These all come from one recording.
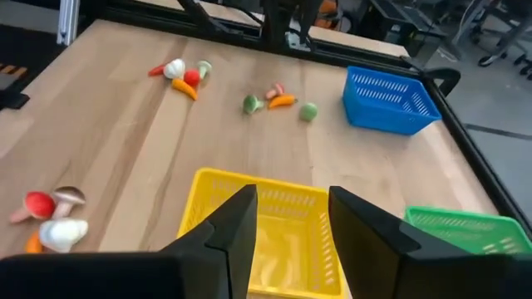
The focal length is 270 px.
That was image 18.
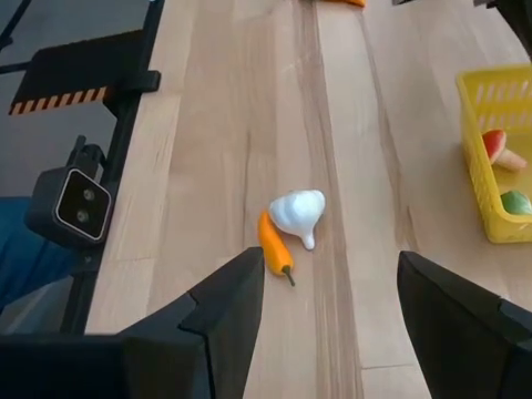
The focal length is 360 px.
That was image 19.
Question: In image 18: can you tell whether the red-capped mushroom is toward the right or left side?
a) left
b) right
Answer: a

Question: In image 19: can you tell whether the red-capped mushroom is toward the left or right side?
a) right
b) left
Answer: a

